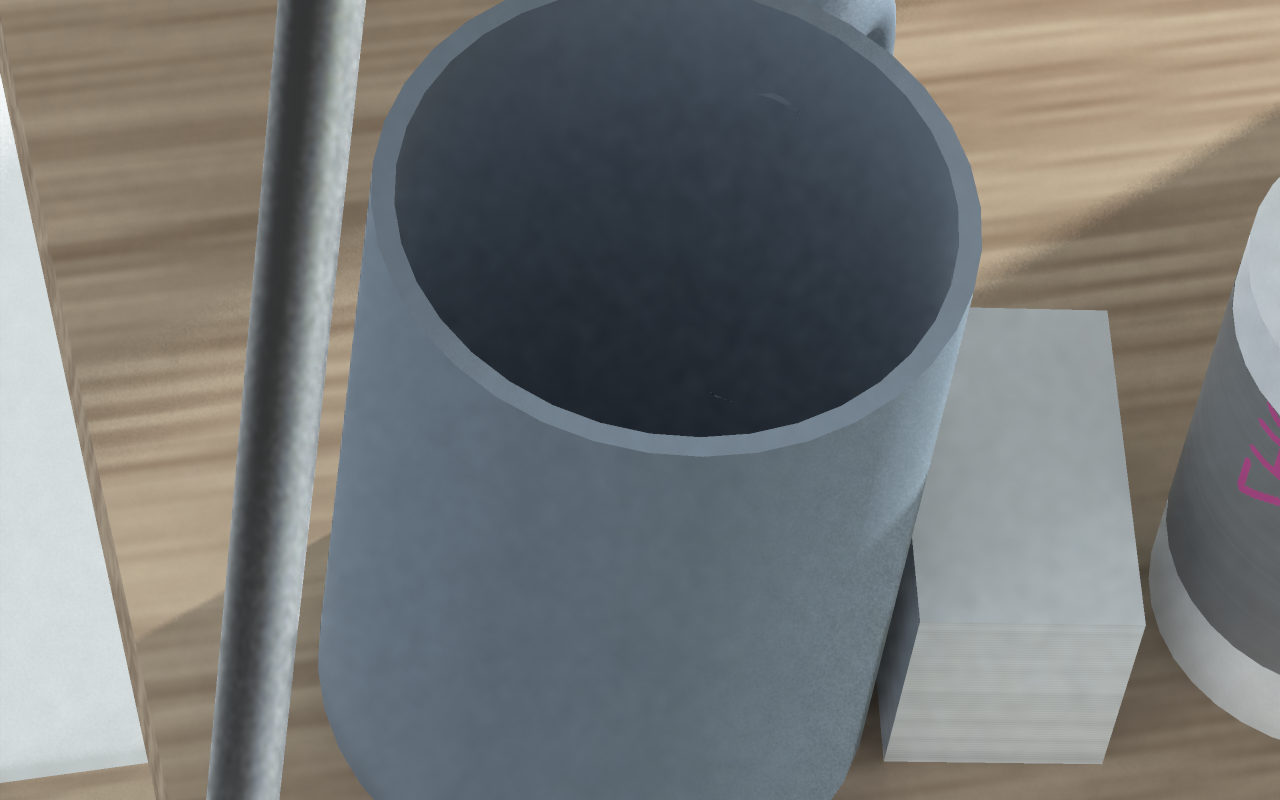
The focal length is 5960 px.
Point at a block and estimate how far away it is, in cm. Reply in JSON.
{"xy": [1018, 556], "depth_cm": 83.0}
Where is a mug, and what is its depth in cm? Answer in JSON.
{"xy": [652, 302], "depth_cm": 84.5}
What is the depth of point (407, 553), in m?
0.788
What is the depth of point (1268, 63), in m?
0.935
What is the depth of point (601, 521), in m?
0.758
